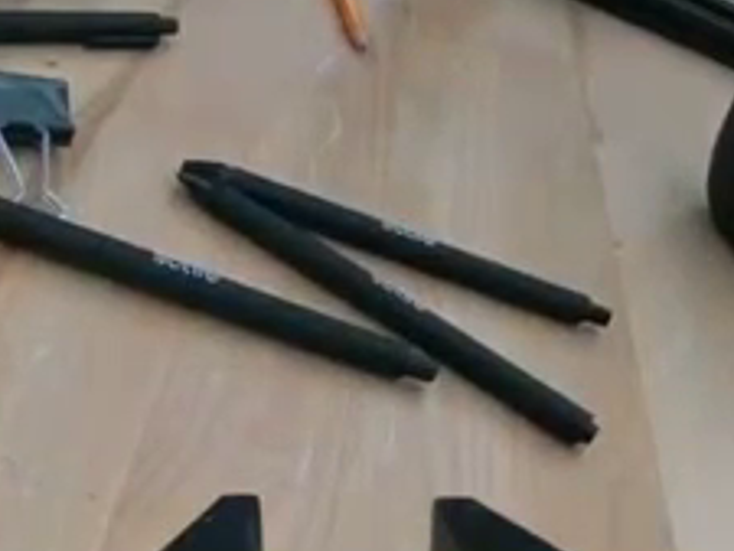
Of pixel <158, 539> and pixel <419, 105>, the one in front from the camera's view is pixel <158, 539>.
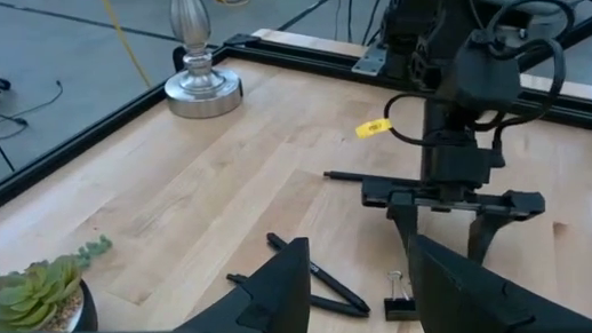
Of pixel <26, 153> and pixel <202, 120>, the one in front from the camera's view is pixel <202, 120>.
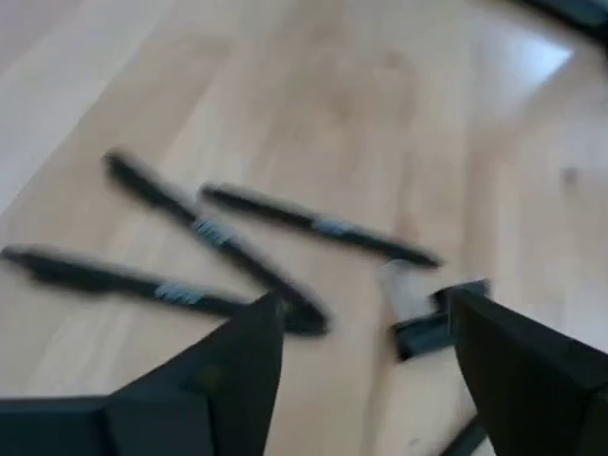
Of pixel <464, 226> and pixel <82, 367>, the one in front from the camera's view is pixel <82, 367>.
